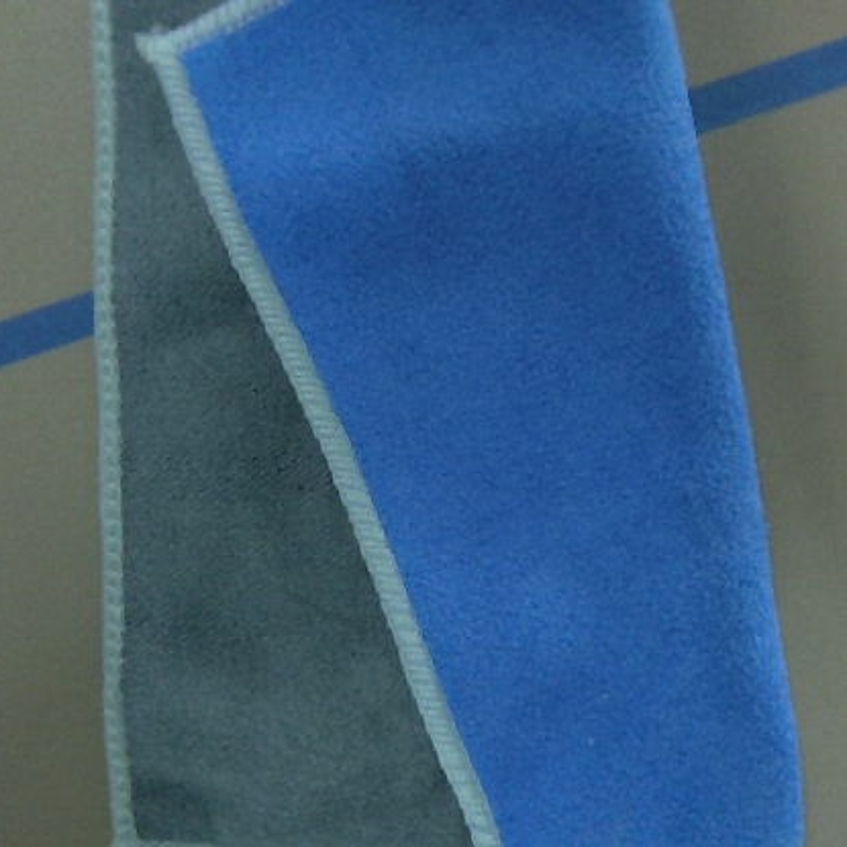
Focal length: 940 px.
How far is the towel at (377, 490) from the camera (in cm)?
21.4
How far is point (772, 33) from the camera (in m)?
0.207
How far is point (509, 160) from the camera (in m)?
0.206
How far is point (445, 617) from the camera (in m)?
0.211
